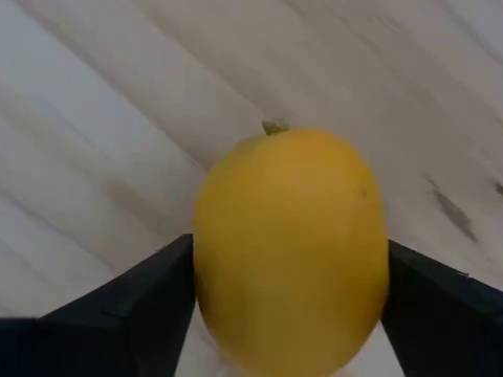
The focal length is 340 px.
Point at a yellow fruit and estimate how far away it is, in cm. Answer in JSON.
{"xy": [292, 265], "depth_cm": 7.8}
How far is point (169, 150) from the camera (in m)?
0.121
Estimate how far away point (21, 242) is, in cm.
12.4
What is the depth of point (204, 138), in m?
0.121
